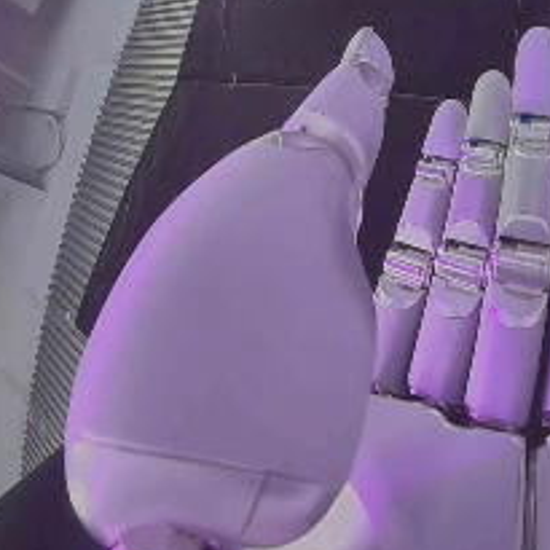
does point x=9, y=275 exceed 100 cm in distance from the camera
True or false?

True

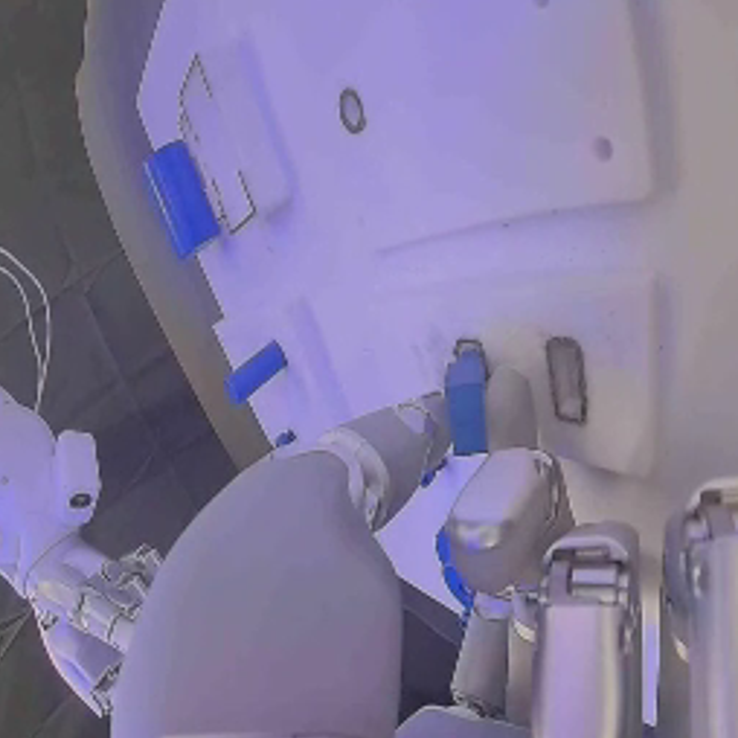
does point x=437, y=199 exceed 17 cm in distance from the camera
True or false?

False

